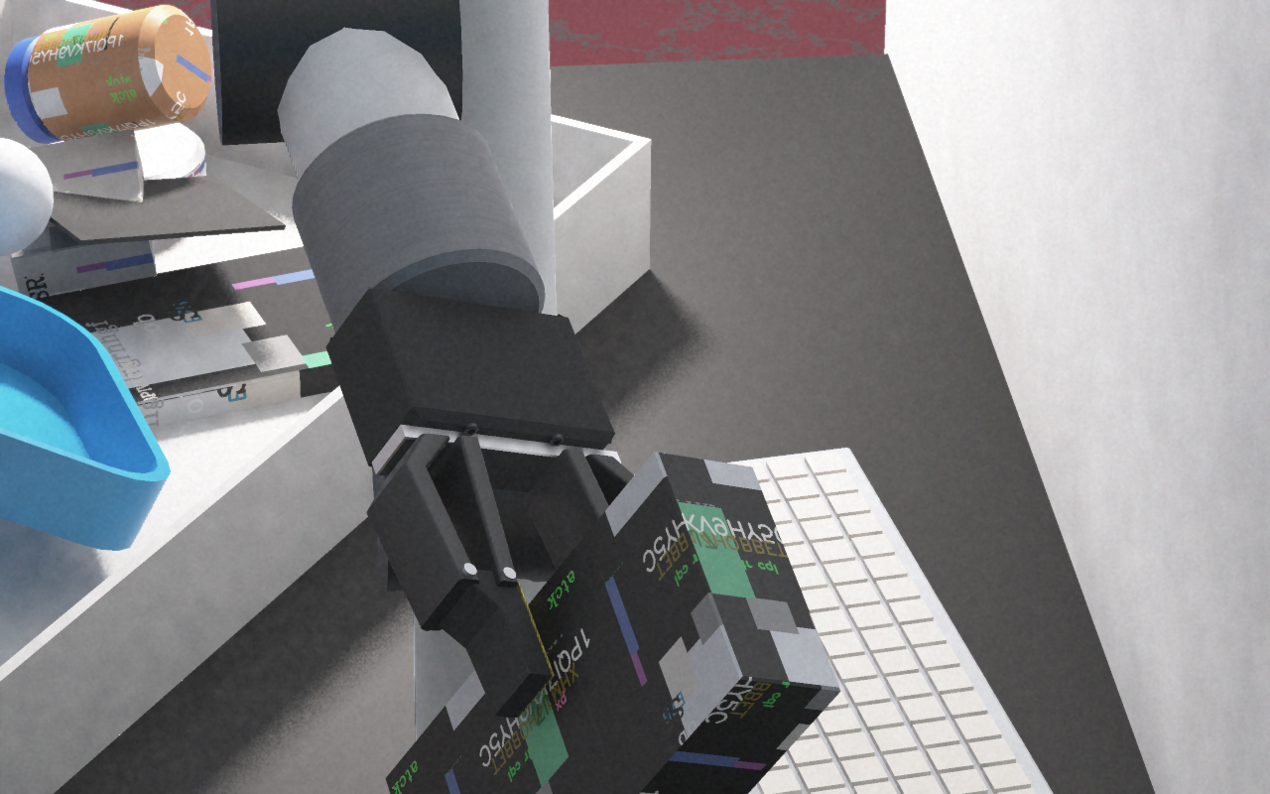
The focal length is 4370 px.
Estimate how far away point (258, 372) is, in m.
2.137
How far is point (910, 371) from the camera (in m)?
2.180
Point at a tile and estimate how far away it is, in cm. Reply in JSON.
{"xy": [161, 212], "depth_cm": 218.2}
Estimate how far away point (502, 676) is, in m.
1.357
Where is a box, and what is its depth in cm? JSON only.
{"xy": [650, 655], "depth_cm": 131.5}
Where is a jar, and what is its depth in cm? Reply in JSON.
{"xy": [108, 75], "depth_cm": 222.4}
